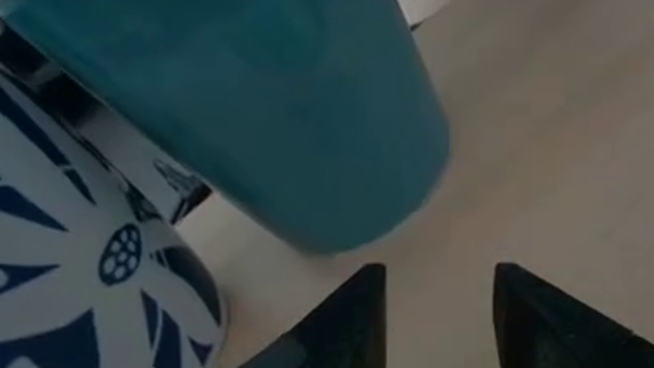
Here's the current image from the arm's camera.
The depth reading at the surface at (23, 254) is 5 in.
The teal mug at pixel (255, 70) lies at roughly 5 in from the camera.
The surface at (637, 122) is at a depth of 6 in.
